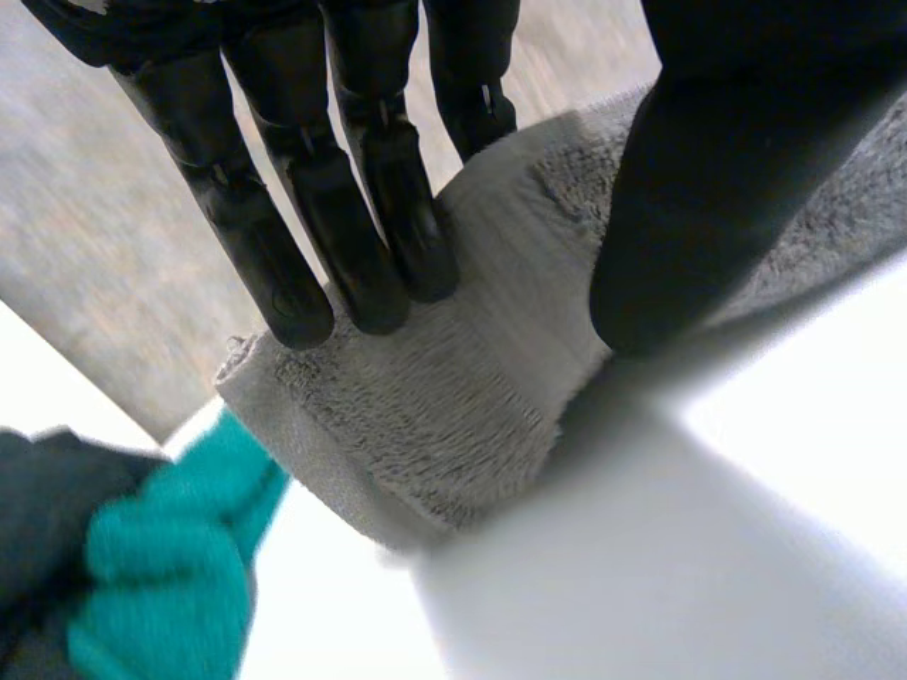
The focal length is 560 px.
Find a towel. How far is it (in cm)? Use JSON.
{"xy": [165, 612], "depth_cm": 21.0}
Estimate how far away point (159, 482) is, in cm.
26.9
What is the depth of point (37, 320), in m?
0.538
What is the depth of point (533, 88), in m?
0.607
